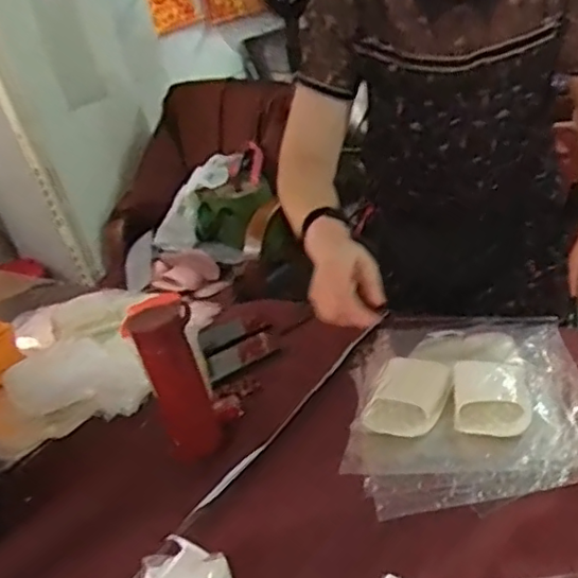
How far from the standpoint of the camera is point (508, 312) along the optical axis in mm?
1110

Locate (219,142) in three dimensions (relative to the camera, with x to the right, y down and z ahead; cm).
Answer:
(-18.1, -41.2, 200.8)

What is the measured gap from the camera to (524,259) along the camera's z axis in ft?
3.505

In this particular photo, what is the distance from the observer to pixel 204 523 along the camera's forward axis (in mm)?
767

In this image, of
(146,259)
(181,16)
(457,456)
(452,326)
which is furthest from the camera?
(181,16)

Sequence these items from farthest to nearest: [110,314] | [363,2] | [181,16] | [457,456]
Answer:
[181,16], [110,314], [363,2], [457,456]

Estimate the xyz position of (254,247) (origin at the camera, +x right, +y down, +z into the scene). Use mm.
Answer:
(-80, -102, 1809)

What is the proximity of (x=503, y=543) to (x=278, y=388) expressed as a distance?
0.430 meters

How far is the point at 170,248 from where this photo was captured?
1.894 meters

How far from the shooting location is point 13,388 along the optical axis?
105.5 cm

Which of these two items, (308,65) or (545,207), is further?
(545,207)

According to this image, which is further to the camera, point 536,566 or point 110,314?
point 110,314

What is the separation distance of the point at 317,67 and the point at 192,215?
1029mm

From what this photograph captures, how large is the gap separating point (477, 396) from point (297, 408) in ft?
0.868

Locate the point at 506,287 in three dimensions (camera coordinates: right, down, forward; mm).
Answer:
(398, -3, 1104)

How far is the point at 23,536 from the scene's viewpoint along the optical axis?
0.794 meters

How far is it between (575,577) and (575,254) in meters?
0.630

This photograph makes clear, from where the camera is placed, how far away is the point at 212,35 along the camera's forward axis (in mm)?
2752

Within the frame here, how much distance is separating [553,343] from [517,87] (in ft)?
1.237

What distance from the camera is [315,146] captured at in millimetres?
920

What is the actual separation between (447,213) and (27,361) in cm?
71.3

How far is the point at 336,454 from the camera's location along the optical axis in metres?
0.823
